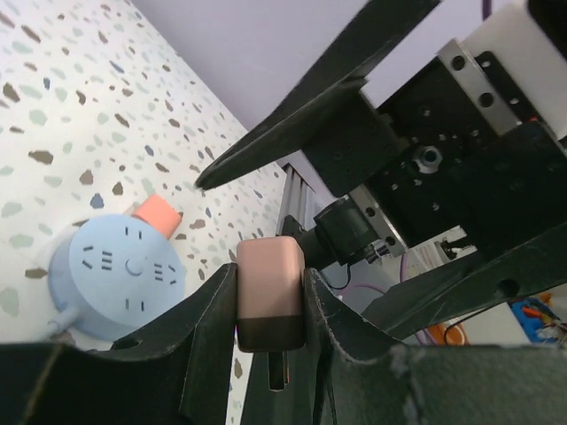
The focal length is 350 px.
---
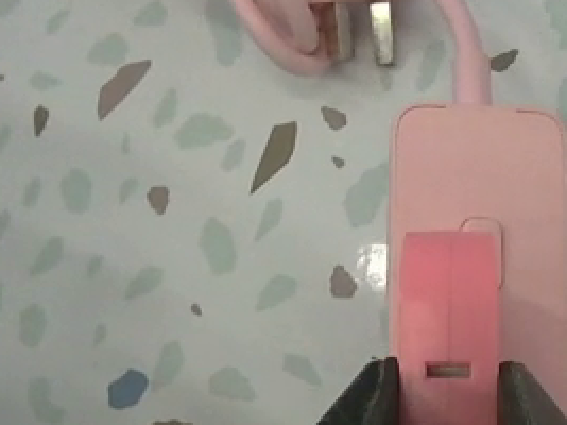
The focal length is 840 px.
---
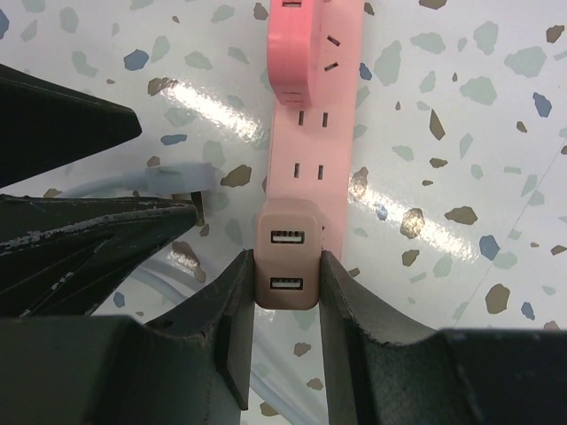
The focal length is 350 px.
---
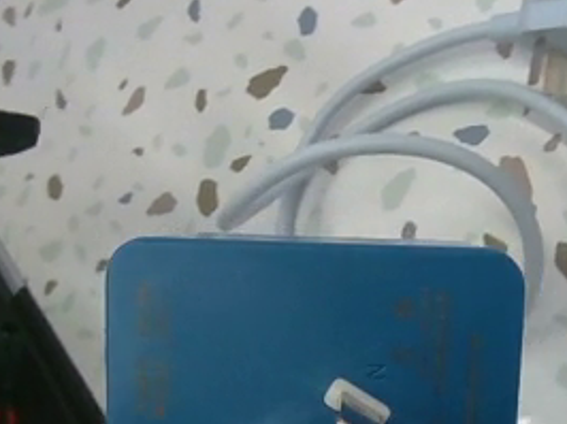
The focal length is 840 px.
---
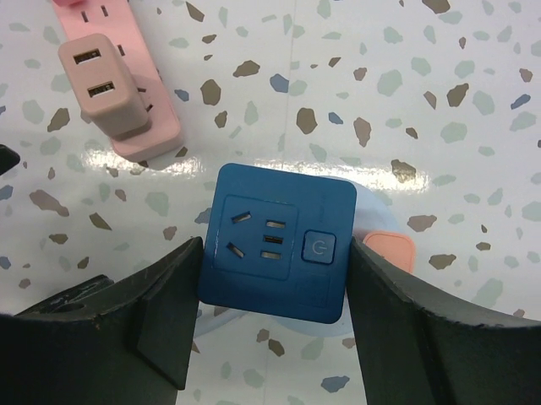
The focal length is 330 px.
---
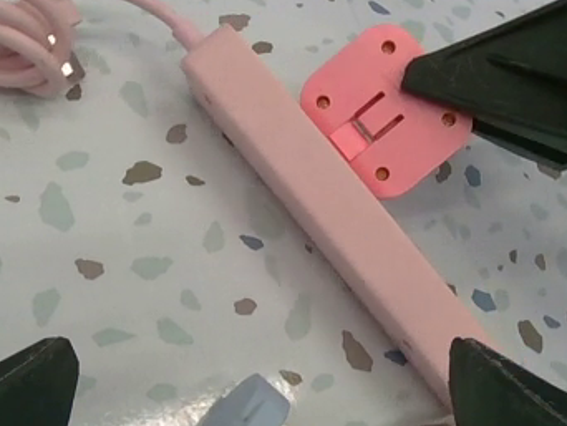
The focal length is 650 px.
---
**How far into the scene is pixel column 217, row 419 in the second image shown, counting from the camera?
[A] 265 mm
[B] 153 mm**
A

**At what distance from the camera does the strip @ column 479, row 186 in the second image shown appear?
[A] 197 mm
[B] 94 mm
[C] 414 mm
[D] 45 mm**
A

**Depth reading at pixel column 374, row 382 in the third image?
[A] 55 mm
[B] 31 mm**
A

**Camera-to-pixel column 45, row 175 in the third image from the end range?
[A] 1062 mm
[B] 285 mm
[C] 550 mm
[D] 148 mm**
C

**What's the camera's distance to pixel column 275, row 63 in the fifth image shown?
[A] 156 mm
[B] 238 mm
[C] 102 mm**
B

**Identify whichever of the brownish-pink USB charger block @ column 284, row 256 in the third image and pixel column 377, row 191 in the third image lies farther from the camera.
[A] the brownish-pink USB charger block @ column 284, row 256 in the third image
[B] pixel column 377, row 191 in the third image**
B

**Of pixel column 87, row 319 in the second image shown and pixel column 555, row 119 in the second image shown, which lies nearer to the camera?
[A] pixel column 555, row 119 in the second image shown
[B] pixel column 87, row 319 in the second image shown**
A

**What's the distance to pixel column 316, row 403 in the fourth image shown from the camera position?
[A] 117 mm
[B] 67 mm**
A

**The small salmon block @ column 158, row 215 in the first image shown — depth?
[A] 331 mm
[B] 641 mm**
A

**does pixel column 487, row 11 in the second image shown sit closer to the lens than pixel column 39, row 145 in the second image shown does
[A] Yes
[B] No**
A

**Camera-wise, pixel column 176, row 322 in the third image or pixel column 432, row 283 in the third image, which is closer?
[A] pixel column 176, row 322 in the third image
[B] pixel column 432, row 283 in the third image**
A

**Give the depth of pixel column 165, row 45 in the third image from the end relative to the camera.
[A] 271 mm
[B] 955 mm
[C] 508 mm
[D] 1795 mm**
C

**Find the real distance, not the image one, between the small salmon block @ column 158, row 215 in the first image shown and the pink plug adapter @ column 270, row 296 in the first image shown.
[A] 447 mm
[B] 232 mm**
B

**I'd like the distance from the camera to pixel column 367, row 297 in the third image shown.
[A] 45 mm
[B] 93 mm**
B

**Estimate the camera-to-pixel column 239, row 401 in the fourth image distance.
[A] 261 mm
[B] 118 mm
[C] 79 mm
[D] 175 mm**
B

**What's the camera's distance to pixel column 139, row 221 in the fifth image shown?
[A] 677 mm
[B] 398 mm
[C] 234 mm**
C

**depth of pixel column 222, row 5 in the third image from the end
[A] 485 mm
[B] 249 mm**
A

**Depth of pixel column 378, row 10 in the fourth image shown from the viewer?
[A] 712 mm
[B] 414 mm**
B

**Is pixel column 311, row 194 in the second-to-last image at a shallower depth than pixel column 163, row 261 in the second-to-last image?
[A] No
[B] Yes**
A

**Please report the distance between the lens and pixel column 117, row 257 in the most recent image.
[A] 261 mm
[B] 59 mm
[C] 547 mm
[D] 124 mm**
A

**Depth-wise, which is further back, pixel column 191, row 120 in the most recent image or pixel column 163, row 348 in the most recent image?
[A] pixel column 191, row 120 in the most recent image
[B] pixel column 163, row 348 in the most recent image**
A

